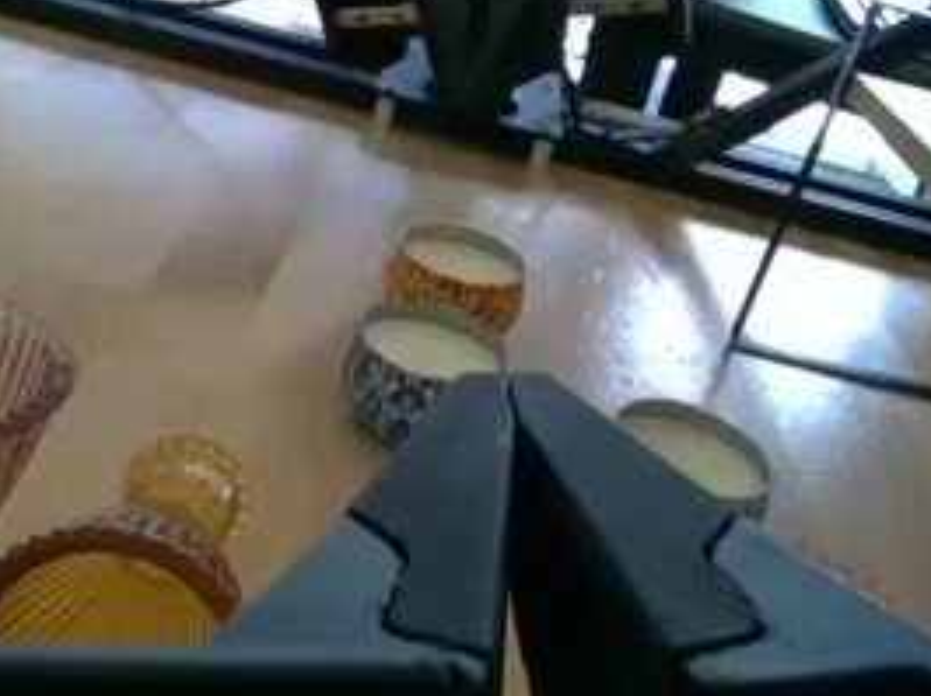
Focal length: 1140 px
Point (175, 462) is 0.032 metres above the work surface.
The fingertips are 0.180 metres off the work surface.
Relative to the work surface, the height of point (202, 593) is 0.056 metres.
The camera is 0.238 metres above the work surface.
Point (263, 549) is 0.000 metres above the work surface.
